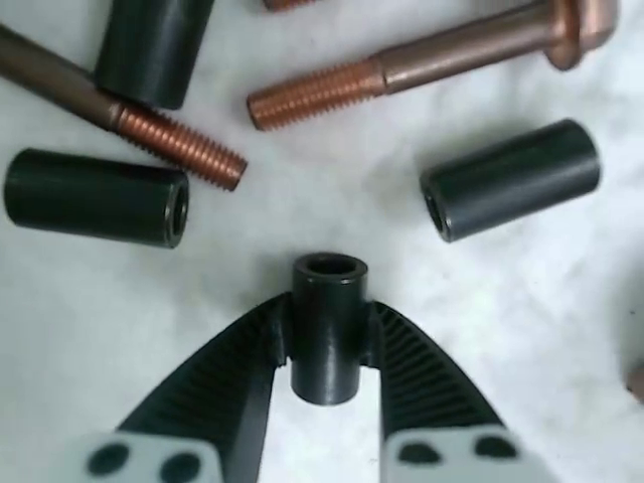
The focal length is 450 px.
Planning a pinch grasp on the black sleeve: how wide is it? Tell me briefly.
The breadth of the black sleeve is about 0.021 metres.
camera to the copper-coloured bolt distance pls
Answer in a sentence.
The copper-coloured bolt appears at a camera distance of 0.111 metres.
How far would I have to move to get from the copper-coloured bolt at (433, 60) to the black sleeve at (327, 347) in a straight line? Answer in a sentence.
A string stretched from the copper-coloured bolt to the black sleeve would measure 0.078 metres.
